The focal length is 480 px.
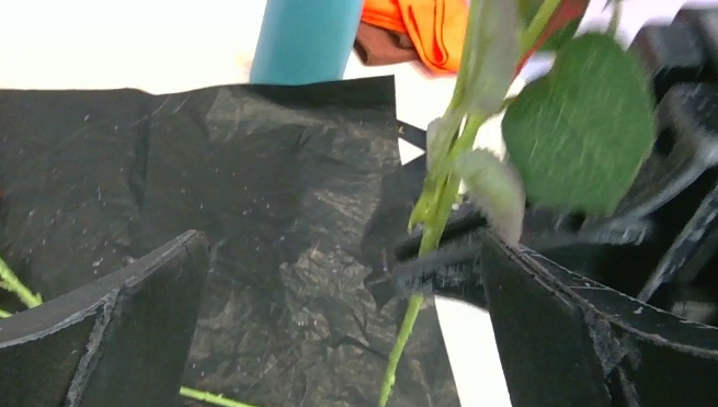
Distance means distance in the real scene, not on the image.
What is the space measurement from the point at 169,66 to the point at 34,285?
0.259 meters

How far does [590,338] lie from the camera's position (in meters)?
0.086

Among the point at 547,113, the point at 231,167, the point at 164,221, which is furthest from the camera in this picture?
the point at 231,167

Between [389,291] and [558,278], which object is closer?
[558,278]

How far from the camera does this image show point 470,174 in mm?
111

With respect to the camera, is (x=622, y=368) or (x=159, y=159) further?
(x=159, y=159)

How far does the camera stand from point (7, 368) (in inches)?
2.40

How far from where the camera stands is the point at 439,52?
0.608 meters

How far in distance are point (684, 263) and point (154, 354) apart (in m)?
0.134

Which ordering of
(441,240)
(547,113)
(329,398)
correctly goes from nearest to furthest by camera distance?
1. (547,113)
2. (441,240)
3. (329,398)

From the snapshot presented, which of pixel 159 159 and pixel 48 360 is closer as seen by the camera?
pixel 48 360

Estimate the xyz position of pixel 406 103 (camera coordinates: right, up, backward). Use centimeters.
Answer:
(5.7, 12.2, -57.8)

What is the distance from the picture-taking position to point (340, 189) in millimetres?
464

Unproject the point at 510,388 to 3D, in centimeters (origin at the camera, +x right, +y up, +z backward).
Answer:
(4.0, -4.9, -12.8)

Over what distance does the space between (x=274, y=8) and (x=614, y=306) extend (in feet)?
1.301

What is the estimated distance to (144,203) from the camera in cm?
40.8

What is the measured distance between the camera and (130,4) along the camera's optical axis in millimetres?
524

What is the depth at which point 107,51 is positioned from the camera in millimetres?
481

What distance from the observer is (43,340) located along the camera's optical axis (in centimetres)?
6.9

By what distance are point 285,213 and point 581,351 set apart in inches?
14.37

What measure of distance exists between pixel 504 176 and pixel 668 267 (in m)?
0.059

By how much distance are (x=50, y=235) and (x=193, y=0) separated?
33.3 cm

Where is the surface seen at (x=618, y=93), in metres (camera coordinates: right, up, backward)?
(0.050, 0.021, -0.092)
